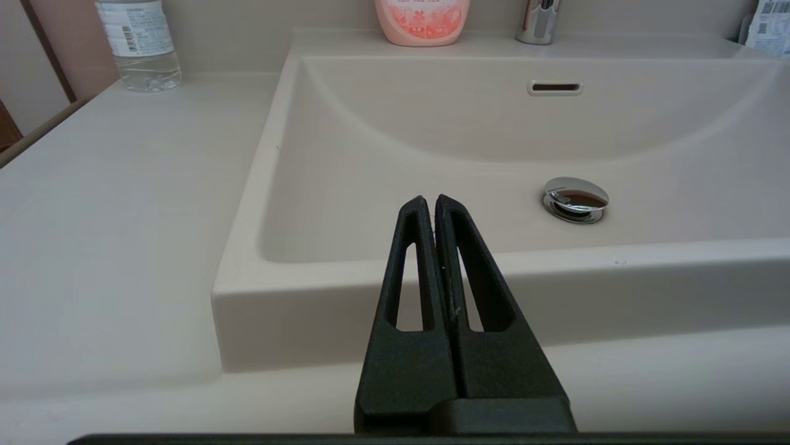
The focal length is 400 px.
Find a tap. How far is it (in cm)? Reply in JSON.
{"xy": [539, 21], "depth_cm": 47.9}
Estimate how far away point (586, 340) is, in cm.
20.4
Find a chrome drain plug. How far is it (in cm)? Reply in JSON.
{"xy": [576, 199], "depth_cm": 41.6}
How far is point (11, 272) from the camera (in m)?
0.243
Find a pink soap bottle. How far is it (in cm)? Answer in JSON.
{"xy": [423, 23], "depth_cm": 44.6}
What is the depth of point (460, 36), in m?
0.500
